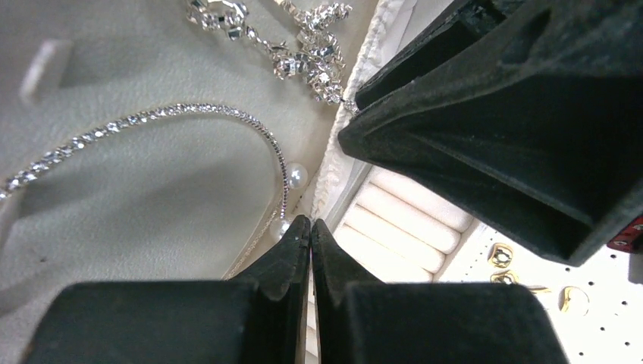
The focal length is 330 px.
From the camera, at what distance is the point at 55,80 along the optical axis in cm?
4.8

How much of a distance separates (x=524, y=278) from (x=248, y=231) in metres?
0.139

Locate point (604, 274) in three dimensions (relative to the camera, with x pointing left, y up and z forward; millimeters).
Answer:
(-138, -43, 155)

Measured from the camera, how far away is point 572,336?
0.529 feet

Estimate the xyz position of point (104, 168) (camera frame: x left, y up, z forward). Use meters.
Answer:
(0.042, 0.003, 0.064)

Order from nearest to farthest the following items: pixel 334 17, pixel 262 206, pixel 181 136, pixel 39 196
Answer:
pixel 39 196, pixel 181 136, pixel 334 17, pixel 262 206

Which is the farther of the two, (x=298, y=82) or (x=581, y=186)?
(x=298, y=82)

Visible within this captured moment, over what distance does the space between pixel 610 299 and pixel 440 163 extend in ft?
0.443

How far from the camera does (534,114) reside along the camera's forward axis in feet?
0.213

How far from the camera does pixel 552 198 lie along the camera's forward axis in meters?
0.072

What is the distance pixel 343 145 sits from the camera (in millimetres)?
113

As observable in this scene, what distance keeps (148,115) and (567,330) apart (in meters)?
0.205

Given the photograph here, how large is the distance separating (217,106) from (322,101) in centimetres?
4.7

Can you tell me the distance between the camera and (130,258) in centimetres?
8.6

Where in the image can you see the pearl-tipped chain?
(294,176)

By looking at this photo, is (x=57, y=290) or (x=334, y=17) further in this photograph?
(x=334, y=17)

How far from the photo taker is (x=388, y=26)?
0.420ft

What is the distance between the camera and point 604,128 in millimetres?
60
